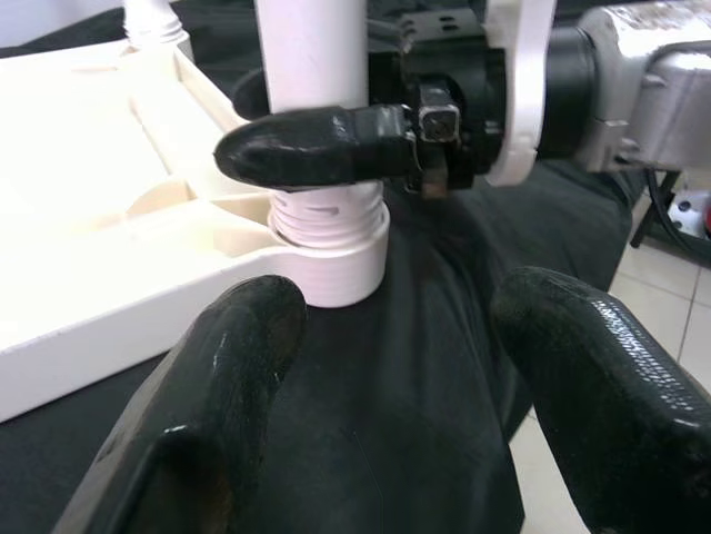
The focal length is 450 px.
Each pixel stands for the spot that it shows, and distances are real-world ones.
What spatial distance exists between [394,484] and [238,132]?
0.136 metres

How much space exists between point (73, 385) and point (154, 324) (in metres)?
0.038

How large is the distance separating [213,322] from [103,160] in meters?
0.263

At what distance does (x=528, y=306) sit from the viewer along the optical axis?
87 mm

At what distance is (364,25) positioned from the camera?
156mm

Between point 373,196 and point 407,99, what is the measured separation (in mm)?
46

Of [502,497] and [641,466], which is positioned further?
[502,497]

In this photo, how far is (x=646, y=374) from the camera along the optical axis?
0.198 feet

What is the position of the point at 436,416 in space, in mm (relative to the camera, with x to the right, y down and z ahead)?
(32, 60, 183)

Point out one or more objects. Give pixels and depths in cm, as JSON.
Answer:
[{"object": "collar", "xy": [328, 250], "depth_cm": 20.3}]

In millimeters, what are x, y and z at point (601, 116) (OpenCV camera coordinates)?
(85, -53, 158)

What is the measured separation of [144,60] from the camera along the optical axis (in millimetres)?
348

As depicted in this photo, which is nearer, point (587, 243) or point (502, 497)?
point (502, 497)

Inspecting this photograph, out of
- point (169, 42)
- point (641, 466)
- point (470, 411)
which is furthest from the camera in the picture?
point (169, 42)

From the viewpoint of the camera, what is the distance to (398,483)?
16.5 cm

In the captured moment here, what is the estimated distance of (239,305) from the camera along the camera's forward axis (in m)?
0.080

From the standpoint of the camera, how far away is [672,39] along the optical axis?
14.5 centimetres

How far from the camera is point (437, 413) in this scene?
0.185 metres
